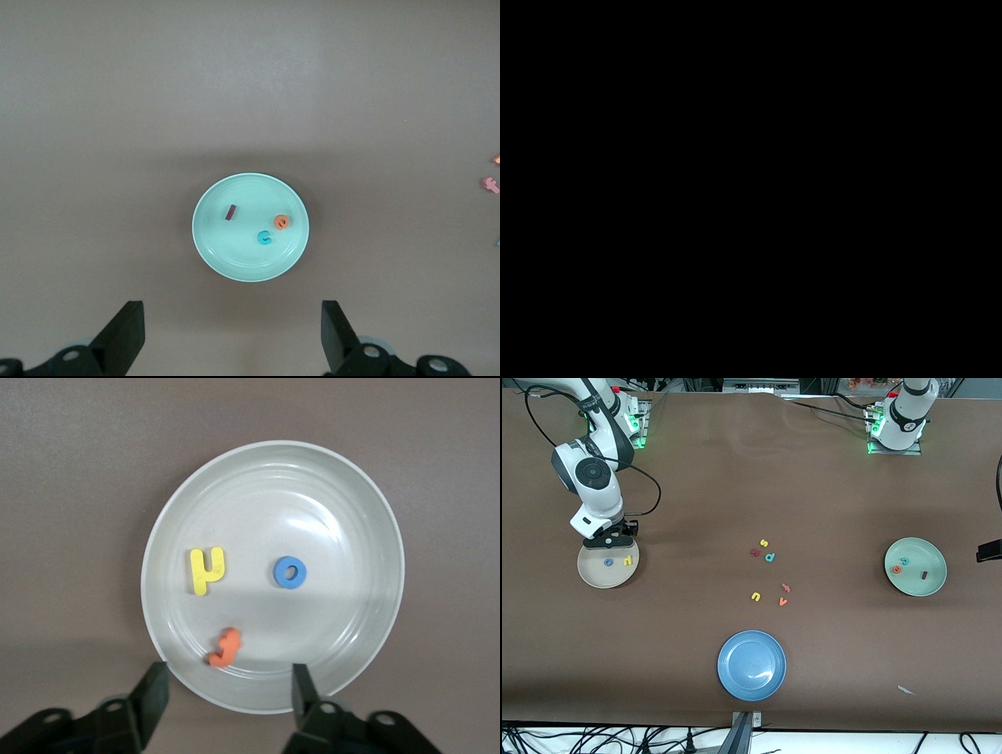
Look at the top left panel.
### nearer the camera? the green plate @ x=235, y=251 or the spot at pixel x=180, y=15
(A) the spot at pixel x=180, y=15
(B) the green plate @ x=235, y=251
(A)

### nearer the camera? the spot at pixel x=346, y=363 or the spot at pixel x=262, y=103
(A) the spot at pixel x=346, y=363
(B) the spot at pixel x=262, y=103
(A)

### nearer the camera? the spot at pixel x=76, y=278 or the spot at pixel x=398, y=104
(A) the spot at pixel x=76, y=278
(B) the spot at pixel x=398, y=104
(B)

